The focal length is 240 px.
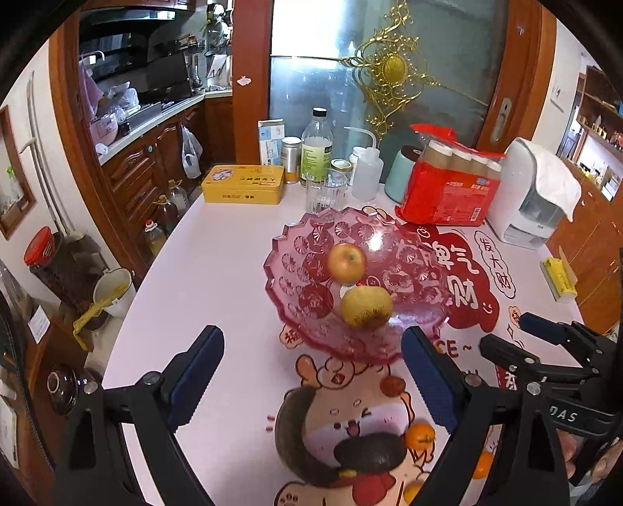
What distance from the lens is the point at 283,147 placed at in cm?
53.9

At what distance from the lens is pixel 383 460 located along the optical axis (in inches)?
7.07

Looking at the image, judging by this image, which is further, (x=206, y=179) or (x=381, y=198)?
(x=381, y=198)

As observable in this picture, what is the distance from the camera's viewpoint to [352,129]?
58.3 cm

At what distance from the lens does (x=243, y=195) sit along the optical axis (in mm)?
514

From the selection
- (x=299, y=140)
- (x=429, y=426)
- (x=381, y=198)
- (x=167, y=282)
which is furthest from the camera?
(x=381, y=198)

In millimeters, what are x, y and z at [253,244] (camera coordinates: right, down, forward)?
(-109, -16, 444)

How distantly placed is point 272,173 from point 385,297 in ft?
1.257

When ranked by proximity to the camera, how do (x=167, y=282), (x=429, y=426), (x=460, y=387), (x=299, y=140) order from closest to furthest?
(x=460, y=387)
(x=429, y=426)
(x=167, y=282)
(x=299, y=140)

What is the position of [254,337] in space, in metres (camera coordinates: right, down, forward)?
(-0.081, 0.119, 0.319)

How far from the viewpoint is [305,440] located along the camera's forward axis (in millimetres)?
227

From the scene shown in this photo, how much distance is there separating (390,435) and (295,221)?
16.58 inches

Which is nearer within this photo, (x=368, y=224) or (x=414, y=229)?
(x=368, y=224)

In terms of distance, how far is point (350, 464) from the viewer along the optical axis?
0.605 ft

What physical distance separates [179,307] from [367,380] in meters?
0.304

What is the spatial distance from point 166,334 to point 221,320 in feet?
0.306

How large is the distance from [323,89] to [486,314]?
635mm

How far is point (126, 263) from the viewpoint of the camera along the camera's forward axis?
1.017m

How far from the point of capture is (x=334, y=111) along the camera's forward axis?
0.553 meters

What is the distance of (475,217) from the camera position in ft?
1.753

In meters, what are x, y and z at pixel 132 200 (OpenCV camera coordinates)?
(-0.996, -0.308, 1.057)

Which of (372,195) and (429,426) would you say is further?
(372,195)

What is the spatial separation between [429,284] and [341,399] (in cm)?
21.9
